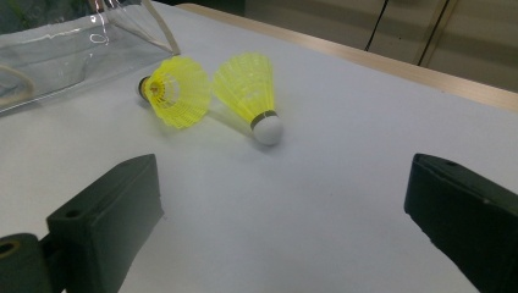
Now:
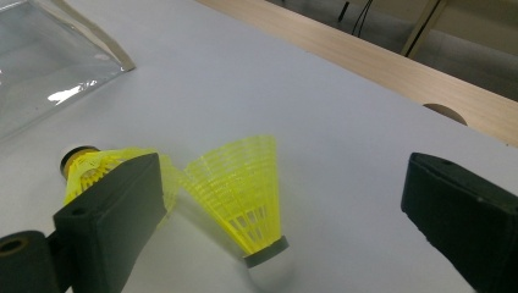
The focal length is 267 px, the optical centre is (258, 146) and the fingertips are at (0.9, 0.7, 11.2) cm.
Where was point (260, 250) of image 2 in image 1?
[259, 115]
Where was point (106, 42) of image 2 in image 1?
[165, 32]
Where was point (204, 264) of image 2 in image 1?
[225, 138]
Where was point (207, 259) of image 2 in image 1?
[226, 136]
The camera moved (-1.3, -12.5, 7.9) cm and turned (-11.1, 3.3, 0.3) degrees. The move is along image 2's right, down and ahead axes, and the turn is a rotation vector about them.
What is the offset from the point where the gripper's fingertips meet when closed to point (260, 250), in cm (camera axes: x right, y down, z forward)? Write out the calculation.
Match in image 1: (259, 115)
Lens distortion: small
With the camera's turn undone = (259, 115) rotated by (11.1, -3.3, -0.3) degrees = (243, 61)
Shift in y = 61 - 250 = -189 px
Pixels from centre = 61 - 146 = -85 px
Depth = (focal length * move down - pixels from centre * move ahead) / shift = (267 * (-12.5) - (-85) * 7.9) / (-189) = (-3337.5 - (-671.5)) / (-189) = -2666 / (-189) = 14.1 cm
Right of the camera = (x - centre x) * depth / focal length = (260 - 258) * 14.1 / 267 = 0.1 cm
Down from the camera = (y - centre y) * depth / focal length = (250 - 146) * 14.1 / 267 = 5.5 cm
Offset = (right, down, depth) - fingertips = (0.1, 5.5, 14.1) - (0.9, 0.7, 11.2) = (-0.8, 4.8, 2.9) cm
Would closing now pinch that exact spot? no
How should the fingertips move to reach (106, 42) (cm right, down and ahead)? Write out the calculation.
Match in image 1: (165, 32)
Lens distortion: small
With the camera's turn undone = (165, 32) rotated by (11.1, -3.3, -0.3) degrees = (135, -39)
Shift in y = -39 - 42 = -81 px
Pixels from centre = -39 - 146 = -185 px
Depth = (focal length * move down - pixels from centre * move ahead) / shift = (267 * (-12.5) - (-185) * 7.9) / (-81) = (-3337.5 - (-1461.5)) / (-81) = -1876 / (-81) = 23.2 cm
Right of the camera ~ -13.4 cm
Down from the camera ~ -9.2 cm
Offset = (right, down, depth) - fingertips = (-13.4, -9.2, 23.2) - (0.9, 0.7, 11.2) = (-14.3, -9.9, 12.0) cm
Would closing now pinch that exact spot? no
